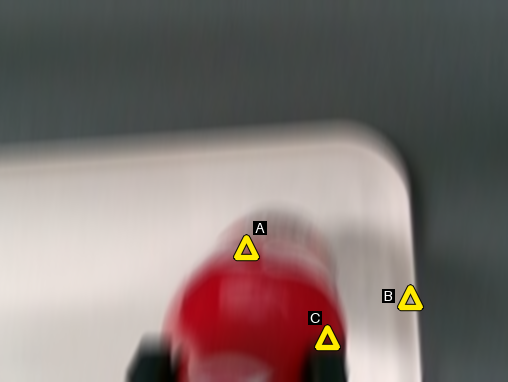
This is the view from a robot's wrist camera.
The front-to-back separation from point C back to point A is 30 millimetres.
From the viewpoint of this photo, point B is 330 millimetres away.
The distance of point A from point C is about 40 millimetres.
